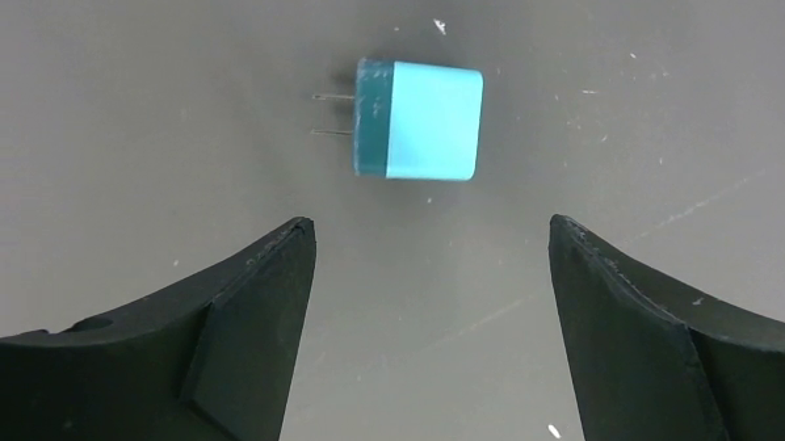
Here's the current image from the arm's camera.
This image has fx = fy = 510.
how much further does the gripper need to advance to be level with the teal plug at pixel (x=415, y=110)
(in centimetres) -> 4.7 centimetres more.
